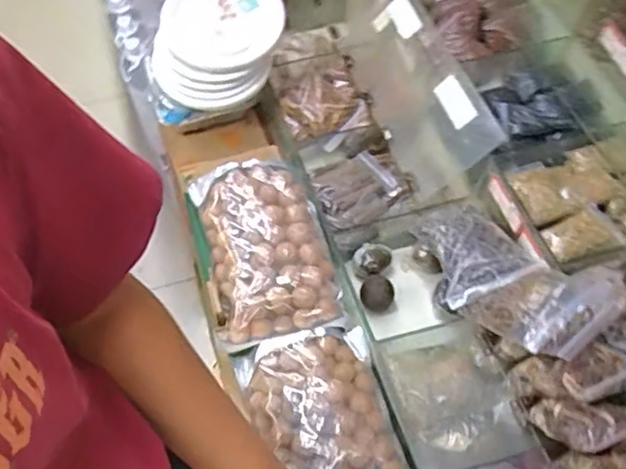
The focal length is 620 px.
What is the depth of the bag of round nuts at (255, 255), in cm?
99.4
